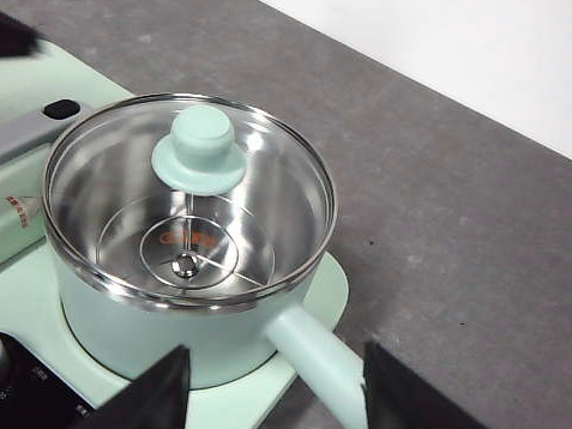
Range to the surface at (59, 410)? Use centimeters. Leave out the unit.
28.2
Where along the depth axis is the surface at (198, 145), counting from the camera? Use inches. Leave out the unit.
10.3
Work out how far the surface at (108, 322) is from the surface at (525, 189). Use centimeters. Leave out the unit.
48.7
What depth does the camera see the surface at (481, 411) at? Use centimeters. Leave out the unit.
39.9
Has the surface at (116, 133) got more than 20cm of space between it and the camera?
Yes.
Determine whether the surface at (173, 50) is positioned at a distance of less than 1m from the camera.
Yes.
